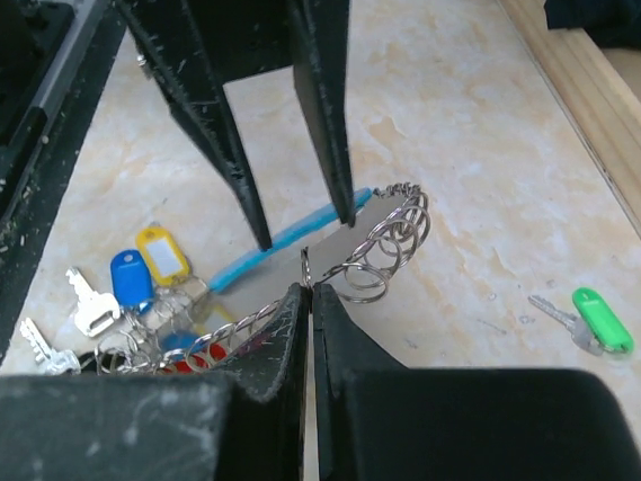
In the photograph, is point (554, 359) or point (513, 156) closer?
point (554, 359)

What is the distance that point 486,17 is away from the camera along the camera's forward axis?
1.697 ft

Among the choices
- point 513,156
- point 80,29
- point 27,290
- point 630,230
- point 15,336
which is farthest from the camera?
point 80,29

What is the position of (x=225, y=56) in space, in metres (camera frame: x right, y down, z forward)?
(-0.037, -0.073, 0.173)

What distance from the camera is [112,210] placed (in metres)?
0.31

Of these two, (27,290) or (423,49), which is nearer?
(27,290)

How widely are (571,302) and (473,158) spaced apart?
0.14m

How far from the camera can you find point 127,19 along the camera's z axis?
12.2 centimetres

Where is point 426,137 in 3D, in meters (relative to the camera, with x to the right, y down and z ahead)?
(0.092, -0.089, 0.380)

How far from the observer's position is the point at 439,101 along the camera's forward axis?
41.2 cm

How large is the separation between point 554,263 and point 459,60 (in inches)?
9.91

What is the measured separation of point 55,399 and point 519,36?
0.58 metres

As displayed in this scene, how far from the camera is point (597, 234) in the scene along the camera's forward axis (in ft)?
1.09

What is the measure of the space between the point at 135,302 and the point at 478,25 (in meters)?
0.48

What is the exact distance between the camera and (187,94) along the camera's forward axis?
0.434ft

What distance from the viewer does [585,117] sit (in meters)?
0.39

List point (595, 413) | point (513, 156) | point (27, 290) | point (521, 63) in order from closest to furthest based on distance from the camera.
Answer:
1. point (595, 413)
2. point (27, 290)
3. point (513, 156)
4. point (521, 63)

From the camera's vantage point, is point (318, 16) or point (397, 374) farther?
point (318, 16)

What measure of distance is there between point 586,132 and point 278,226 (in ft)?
0.96

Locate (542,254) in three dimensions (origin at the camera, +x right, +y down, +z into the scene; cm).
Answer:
(16.1, 1.0, 31.7)

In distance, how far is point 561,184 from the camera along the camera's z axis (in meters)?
0.36

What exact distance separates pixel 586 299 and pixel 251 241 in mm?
230

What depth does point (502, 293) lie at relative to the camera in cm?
29.4
